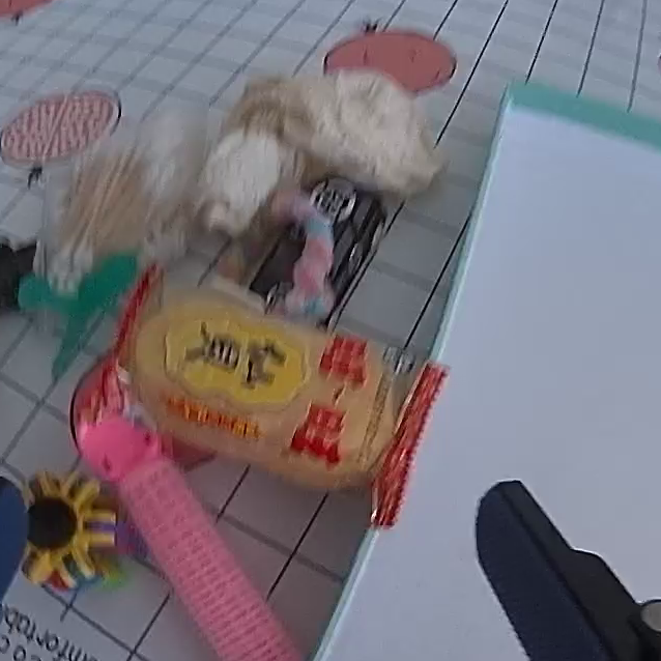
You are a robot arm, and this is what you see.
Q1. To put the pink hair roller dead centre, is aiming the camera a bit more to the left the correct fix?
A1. yes

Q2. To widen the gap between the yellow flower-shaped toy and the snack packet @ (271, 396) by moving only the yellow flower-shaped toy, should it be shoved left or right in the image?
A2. left

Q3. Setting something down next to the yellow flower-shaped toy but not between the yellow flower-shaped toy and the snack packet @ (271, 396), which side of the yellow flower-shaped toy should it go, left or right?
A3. left

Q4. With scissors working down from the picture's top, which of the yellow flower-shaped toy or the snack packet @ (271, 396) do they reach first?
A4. the snack packet

